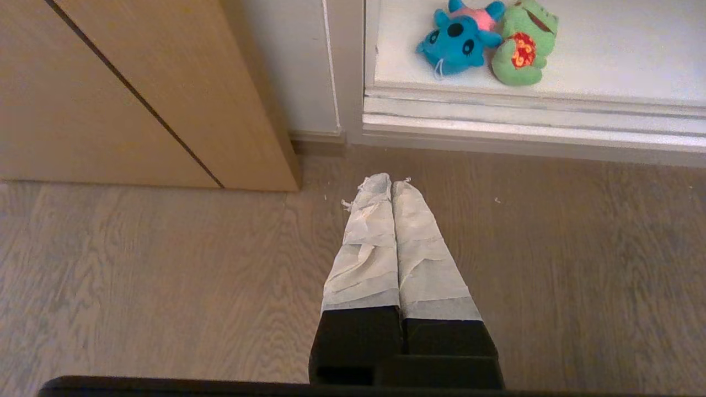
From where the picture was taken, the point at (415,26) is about 784 millimeters away.
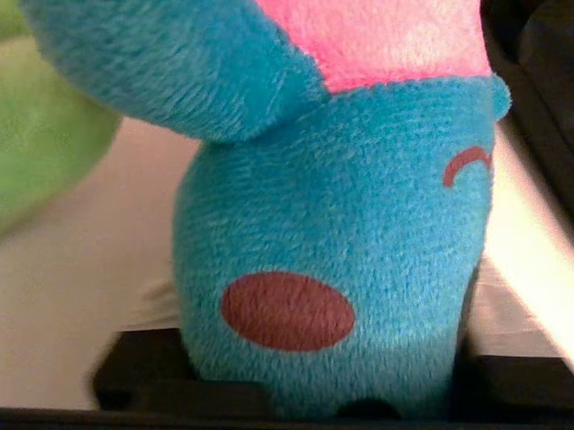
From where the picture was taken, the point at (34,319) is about 128 millimeters away.
